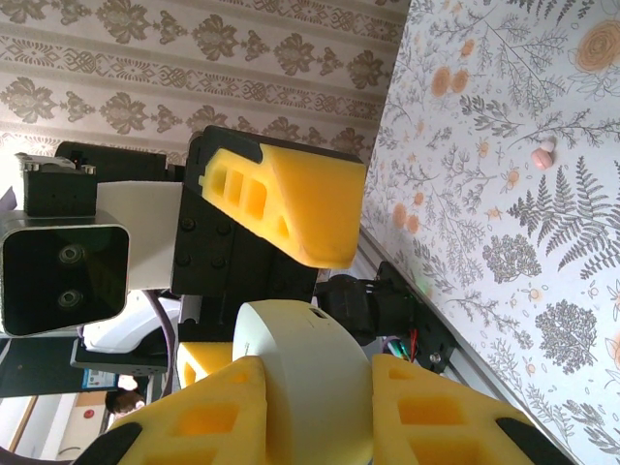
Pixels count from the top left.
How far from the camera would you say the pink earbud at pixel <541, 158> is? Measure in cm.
35 cm

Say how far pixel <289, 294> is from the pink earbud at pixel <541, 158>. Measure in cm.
30 cm

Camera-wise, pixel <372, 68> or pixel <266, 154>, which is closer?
Pixel <266, 154>

